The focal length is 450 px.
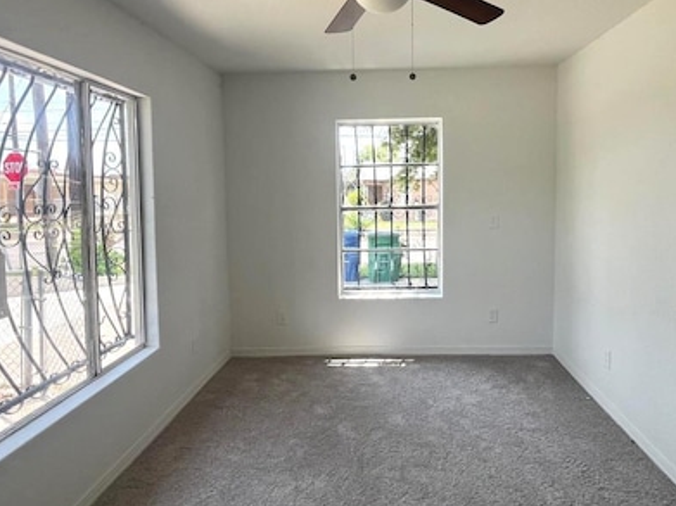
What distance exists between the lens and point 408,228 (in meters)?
3.99

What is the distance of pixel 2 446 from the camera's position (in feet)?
6.30

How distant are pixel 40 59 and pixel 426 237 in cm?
293

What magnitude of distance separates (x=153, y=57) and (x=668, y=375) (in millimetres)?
3361

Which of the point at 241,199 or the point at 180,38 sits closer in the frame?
the point at 180,38

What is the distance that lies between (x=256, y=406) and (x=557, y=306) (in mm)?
2476

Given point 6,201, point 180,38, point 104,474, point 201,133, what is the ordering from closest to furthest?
point 6,201
point 104,474
point 180,38
point 201,133

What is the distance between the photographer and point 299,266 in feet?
13.0

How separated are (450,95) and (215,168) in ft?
6.62

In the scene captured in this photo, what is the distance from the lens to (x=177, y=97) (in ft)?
10.1

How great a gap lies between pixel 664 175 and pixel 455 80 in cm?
191

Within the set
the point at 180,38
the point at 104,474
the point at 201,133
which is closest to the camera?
the point at 104,474

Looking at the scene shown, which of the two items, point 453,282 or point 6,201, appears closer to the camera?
point 6,201

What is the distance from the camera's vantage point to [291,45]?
298cm

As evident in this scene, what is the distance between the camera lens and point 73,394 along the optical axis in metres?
2.34

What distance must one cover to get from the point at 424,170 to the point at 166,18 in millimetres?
2248

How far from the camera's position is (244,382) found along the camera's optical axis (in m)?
3.56

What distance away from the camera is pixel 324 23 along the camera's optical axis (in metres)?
2.56

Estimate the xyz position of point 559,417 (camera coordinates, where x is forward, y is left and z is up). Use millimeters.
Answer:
(2806, -1406, -1023)

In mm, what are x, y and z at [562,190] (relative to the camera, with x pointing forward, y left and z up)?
(3436, -1811, 505)

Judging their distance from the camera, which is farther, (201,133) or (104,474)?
(201,133)

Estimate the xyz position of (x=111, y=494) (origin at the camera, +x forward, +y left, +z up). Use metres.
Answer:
(2.37, 1.06, -1.14)

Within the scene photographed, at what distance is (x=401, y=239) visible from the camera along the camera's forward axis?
4.01 metres
